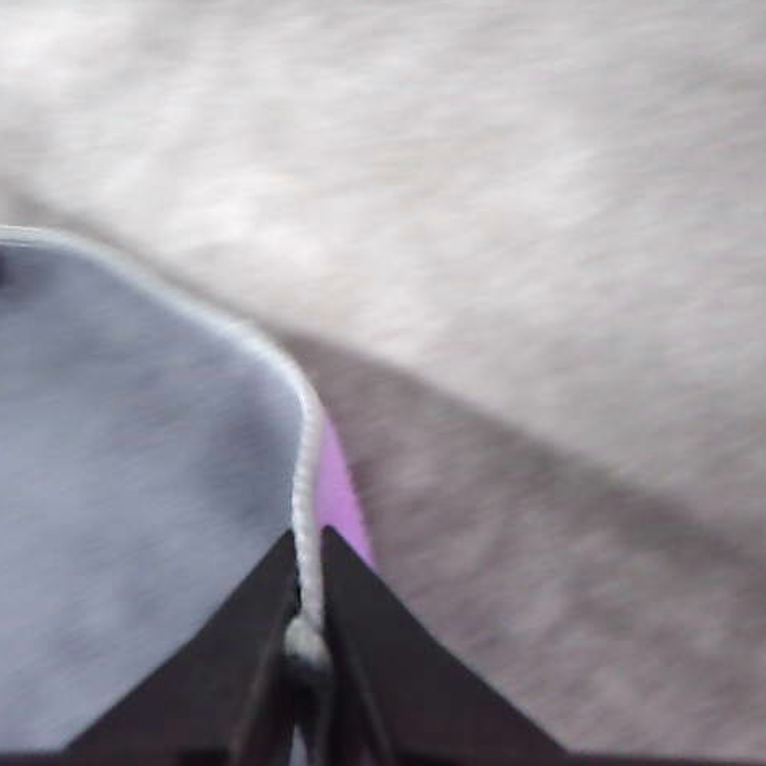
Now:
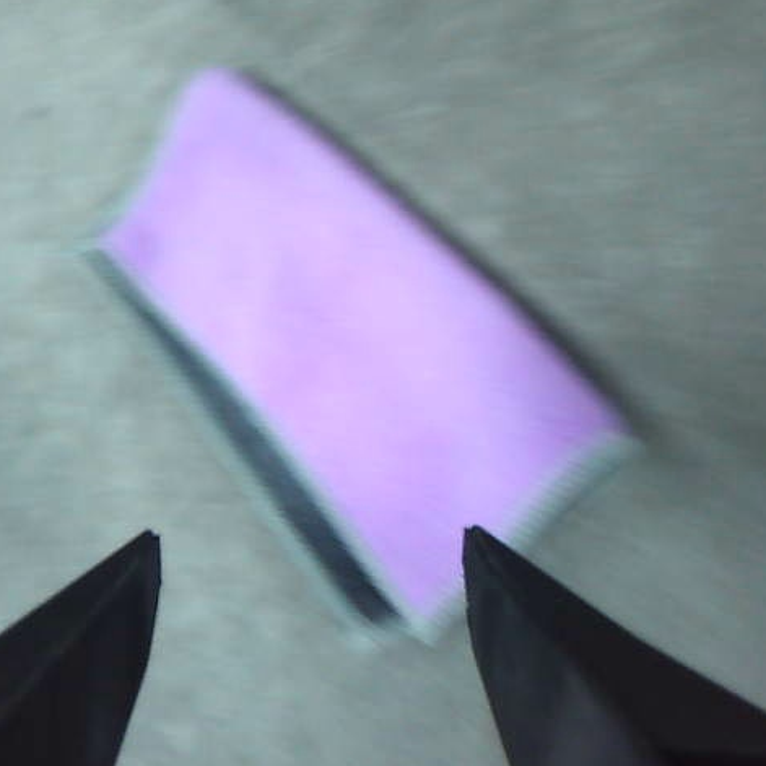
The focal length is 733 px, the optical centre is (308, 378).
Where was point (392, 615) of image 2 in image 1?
out of view
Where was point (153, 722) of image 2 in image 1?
out of view
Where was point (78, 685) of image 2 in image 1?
on the gripper
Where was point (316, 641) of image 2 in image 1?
out of view
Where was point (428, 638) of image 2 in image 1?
out of view
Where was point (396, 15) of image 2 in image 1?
[44, 371]
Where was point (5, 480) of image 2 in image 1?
out of view
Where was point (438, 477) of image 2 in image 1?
out of view
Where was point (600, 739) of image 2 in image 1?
on the gripper
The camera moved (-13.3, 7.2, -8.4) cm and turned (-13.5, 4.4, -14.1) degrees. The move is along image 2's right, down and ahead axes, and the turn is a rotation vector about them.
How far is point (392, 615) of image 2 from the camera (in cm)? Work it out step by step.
Same point in image 1: out of view, so can't triangulate
Estimated depth ≈ 26.3 cm
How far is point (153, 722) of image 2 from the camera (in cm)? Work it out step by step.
Same point in image 1: out of view, so can't triangulate
Estimated depth ≈ 30.8 cm
